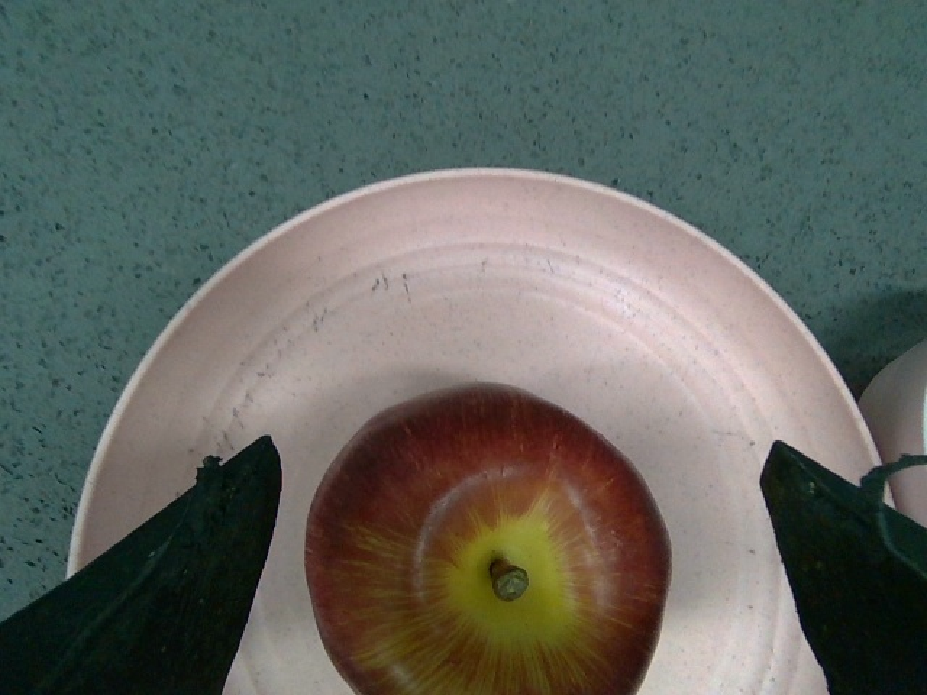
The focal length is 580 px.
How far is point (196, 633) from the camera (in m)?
0.07
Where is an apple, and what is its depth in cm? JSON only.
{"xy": [487, 543], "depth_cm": 10.6}
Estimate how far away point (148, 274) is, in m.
0.19
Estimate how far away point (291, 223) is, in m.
0.17
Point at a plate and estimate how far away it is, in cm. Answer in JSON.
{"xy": [552, 285], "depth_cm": 20.1}
